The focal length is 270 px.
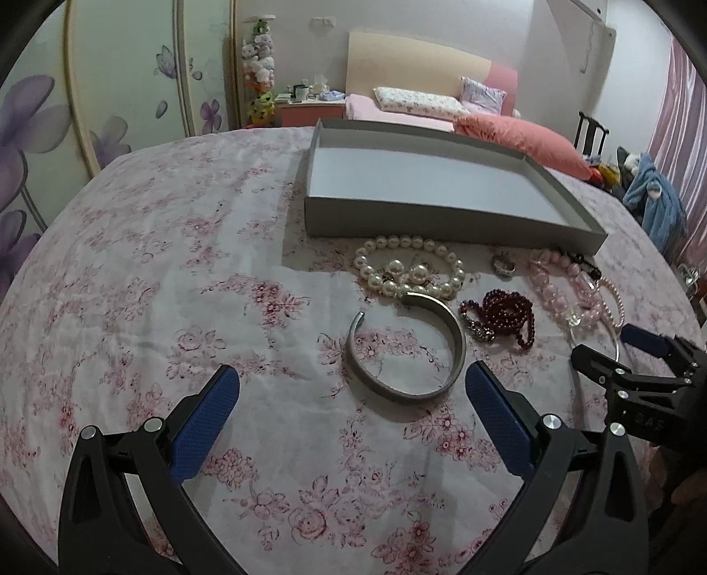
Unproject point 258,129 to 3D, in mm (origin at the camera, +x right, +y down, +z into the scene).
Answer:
(-149, -249, 361)

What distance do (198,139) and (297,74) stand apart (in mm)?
1884

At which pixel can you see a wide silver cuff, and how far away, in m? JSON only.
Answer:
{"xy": [459, 342], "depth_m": 0.144}

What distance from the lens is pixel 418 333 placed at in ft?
0.496

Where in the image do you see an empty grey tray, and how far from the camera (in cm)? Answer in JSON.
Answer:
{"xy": [442, 223], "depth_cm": 18.9}

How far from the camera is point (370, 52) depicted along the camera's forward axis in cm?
145.9

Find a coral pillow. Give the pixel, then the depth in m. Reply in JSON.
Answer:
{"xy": [521, 141], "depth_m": 0.948}

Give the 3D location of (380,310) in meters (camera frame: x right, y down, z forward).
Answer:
(0.016, 0.013, 0.160)

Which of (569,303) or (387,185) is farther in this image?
(387,185)

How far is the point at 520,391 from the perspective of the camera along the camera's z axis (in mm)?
128

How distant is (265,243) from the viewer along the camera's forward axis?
189 millimetres

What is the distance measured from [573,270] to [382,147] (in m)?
0.267

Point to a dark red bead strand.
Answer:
[504, 310]

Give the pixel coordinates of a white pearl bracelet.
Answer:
(416, 274)

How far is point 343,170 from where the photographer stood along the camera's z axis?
0.269 m

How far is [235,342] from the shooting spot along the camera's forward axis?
0.137 meters

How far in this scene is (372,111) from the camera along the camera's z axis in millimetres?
1454

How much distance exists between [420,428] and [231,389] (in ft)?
0.291

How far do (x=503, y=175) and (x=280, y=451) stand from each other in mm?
398

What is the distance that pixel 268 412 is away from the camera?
11.5cm

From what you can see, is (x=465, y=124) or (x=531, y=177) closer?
(x=531, y=177)

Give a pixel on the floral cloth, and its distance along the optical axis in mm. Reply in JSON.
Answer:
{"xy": [177, 265], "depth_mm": 170}

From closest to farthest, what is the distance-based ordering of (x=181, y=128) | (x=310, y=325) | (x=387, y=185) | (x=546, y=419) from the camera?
(x=546, y=419) → (x=310, y=325) → (x=387, y=185) → (x=181, y=128)
